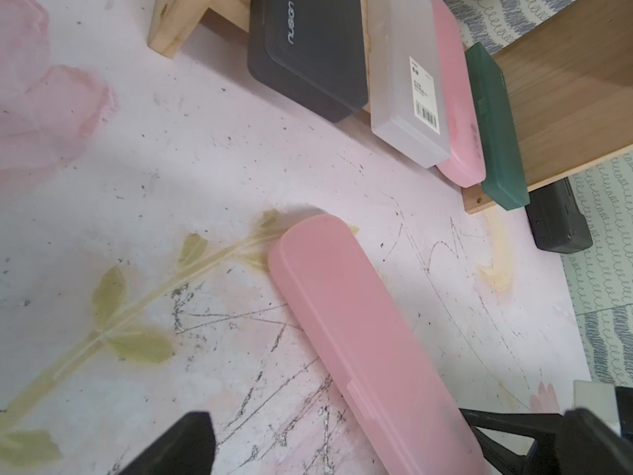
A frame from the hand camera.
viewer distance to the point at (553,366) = 0.52 m
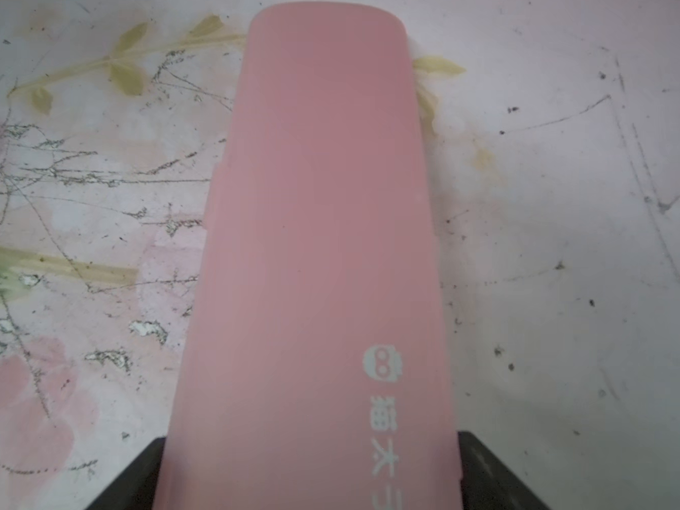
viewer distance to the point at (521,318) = 0.14 m
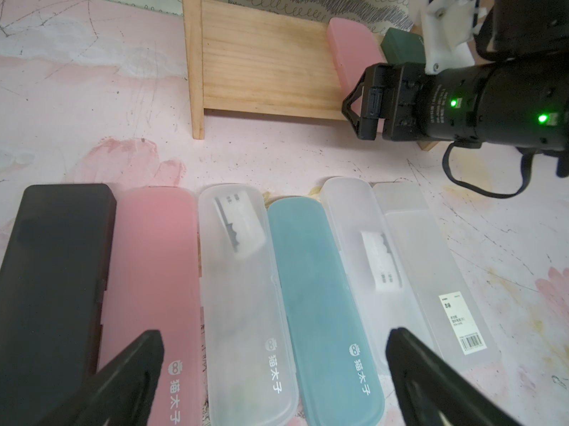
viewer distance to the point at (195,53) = 0.22 m
